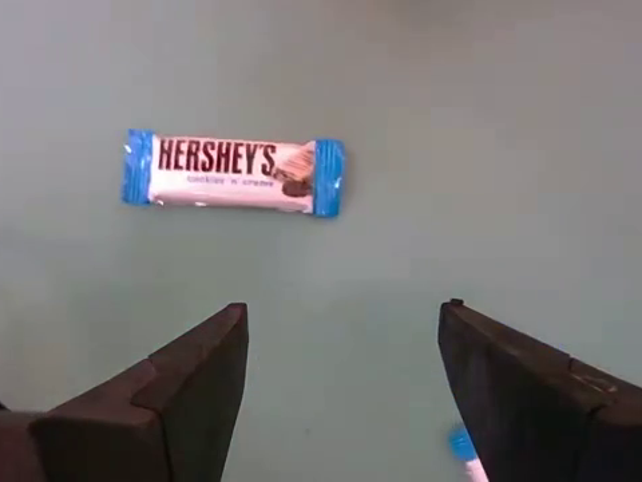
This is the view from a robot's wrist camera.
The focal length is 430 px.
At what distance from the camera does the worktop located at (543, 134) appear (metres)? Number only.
0.203

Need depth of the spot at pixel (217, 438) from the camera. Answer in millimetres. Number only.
80

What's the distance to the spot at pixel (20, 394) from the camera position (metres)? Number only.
0.192

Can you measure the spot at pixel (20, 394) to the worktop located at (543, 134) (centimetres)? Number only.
26.9

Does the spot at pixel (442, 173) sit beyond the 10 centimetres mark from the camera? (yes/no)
Yes

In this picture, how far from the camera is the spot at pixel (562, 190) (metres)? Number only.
0.203

